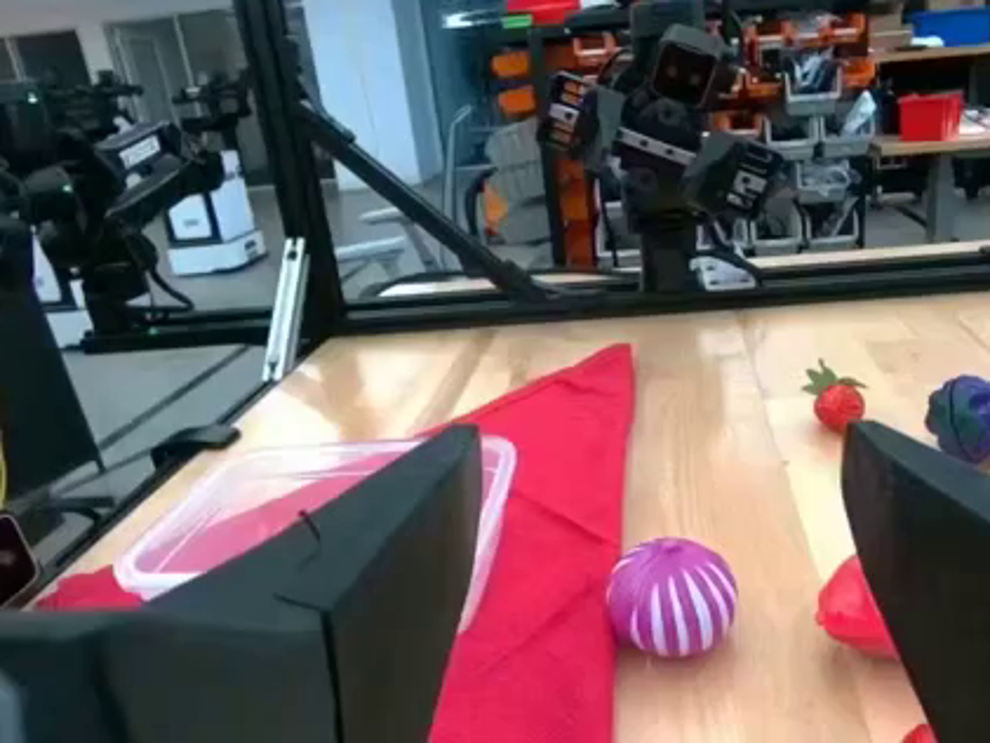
For the purple-white striped ball to come early in a sideways sweep across the picture, which side should the sweep start on, left or right? -> right
In a depth visualization where nearer surfaces are drawn brighter, which would appear darker, the strawberry at [835, 391] or the purple-white striped ball? -> the strawberry
From the camera's view, the space between the purple-white striped ball and the strawberry at [835, 391] lies on which side of the strawberry at [835, 391], right or left? -> left
Would the purple-white striped ball need a longer hook than the strawberry at [835, 391] to pull it in to the camera? -> no
